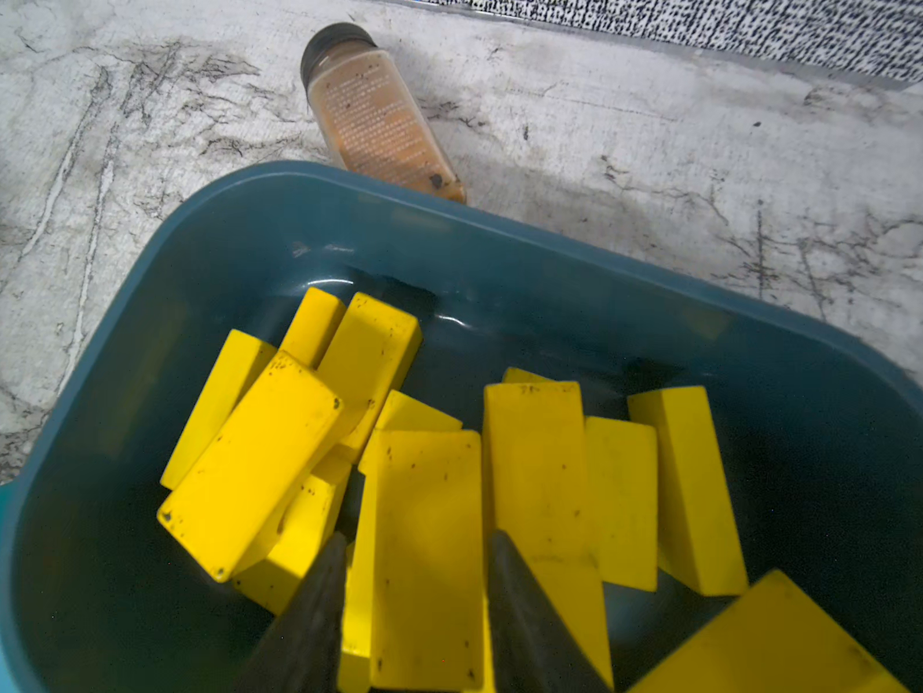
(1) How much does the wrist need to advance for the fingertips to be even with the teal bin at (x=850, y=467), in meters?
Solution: 0.023
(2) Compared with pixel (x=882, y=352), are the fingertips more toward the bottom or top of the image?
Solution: bottom
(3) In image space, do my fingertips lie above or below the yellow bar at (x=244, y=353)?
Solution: below
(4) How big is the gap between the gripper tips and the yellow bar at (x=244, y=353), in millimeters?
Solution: 102
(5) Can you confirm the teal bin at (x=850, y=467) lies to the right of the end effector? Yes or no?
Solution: yes
